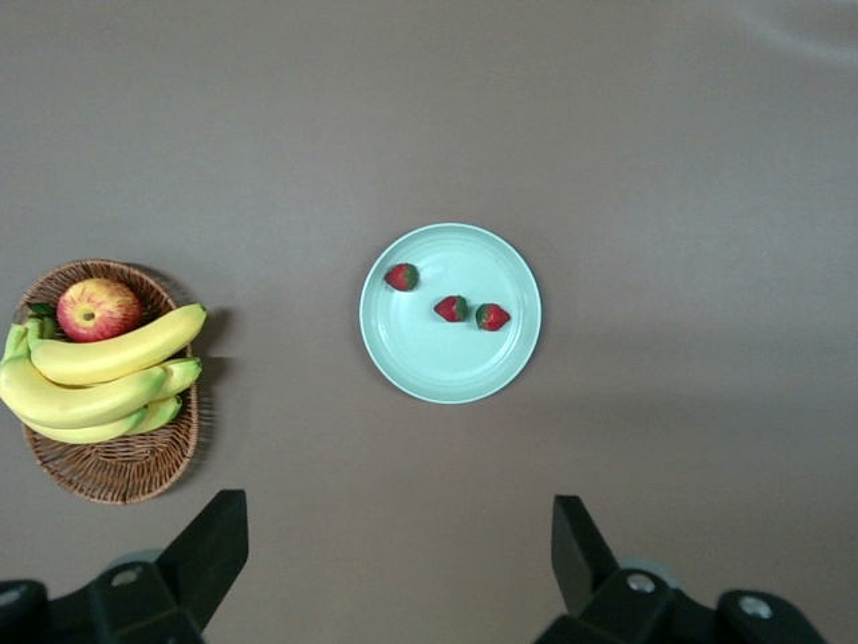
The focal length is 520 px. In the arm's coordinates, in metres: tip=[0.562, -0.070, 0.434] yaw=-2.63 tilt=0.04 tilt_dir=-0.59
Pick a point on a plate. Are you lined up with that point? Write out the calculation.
Plate: pixel (448, 362)
Spot straight below the gripper: (431, 361)
Error right in the image ≈ 0.019 m
Error up in the image ≈ -0.001 m
Image right, in the arm's axes = (cos(yaw), sin(yaw)) = (cos(-2.63), sin(-2.63)) = (-0.872, -0.490)
Image up, in the arm's axes = (-sin(yaw), cos(yaw)) = (0.490, -0.872)
Move = error right * image right + error up * image up = 0.019 * (-0.872, -0.490) + (-0.001) * (0.490, -0.872) = (-0.017, -0.008) m
Goal = tip + move = (0.562, -0.070) + (-0.017, -0.008) = (0.545, -0.078) m
Length of the move = sqrt((-0.017)^2 + (-0.008)^2) = 0.019 m
Lined up (within 0.02 m)? 0.019 < 0.02, so yes
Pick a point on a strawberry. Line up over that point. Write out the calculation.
Strawberry: pixel (451, 307)
Spot straight below the gripper: (431, 361)
Error right in the image ≈ 0.022 m
Error up in the image ≈ 0.062 m
Image right, in the arm's axes = (cos(yaw), sin(yaw)) = (cos(-2.63), sin(-2.63)) = (-0.872, -0.490)
Image up, in the arm's axes = (-sin(yaw), cos(yaw)) = (0.490, -0.872)
Move = error right * image right + error up * image up = 0.022 * (-0.872, -0.490) + 0.062 * (0.490, -0.872) = (0.011, -0.065) m
Goal = tip + move = (0.562, -0.070) + (0.011, -0.065) = (0.573, -0.135) m
Length of the move = sqrt(0.011^2 + (-0.065)^2) = 0.066 m
Lined up before the move (within 0.02 m)? 0.066 >= 0.02, so no
